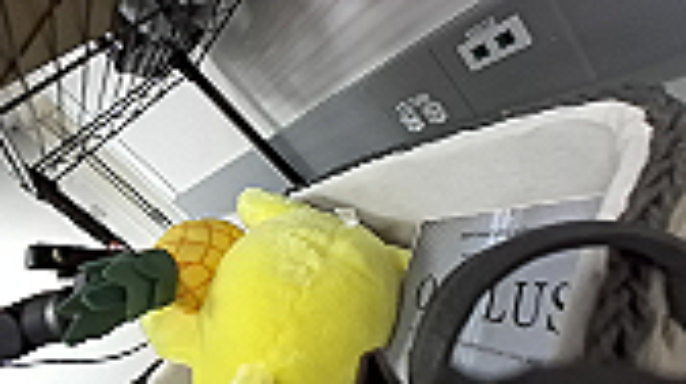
### Estimate the camera's range to the surface at 255,112. In centimetres, please.
79.0 cm

### How far does the camera sit from the surface at 410,18? In centimetres, please.
44.6 cm

### Which is further into the scene, the surface at 585,63 or the surface at 308,120?
the surface at 308,120

